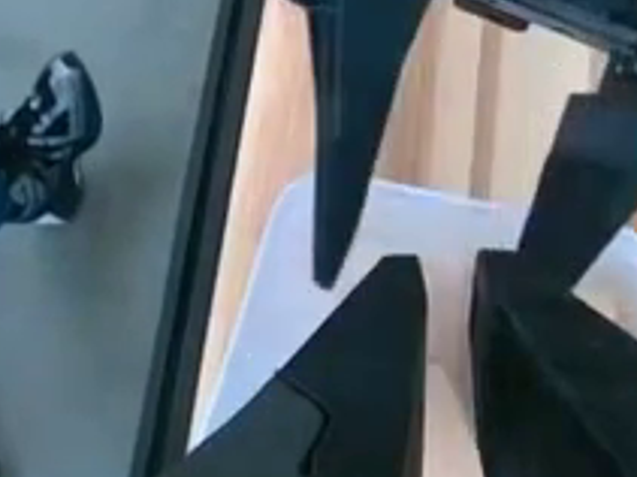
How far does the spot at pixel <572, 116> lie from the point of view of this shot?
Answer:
10.1 in.
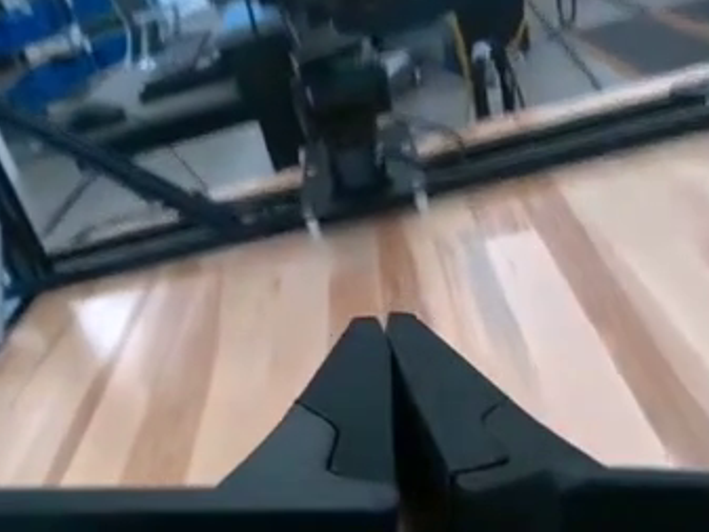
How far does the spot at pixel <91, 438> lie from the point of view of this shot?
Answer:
18.7 in.
